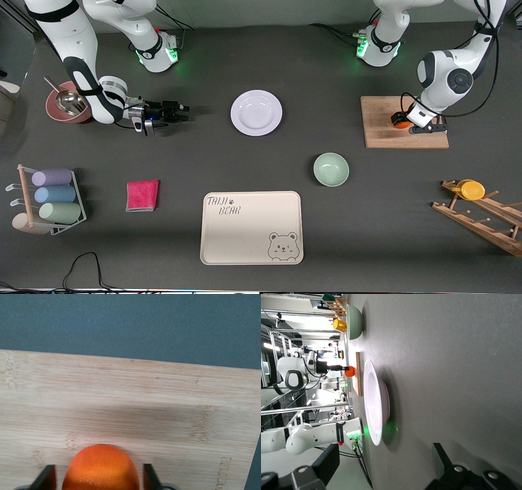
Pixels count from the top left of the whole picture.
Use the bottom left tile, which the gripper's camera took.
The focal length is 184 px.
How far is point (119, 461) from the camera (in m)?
0.152
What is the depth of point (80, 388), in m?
0.169
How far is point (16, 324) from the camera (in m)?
0.169
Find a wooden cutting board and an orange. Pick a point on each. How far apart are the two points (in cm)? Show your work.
Wooden cutting board: pixel (115, 407), depth ≈ 17.2 cm
Orange: pixel (100, 483), depth ≈ 13.5 cm
Gap across the image ≈ 5.7 cm
Depth gap = 17.2 - 13.5 = 3.7 cm
Total distance = sqrt(gap across the image^2 + depth gap^2) = sqrt(5.7^2 + 3.7^2) = 6.8 cm
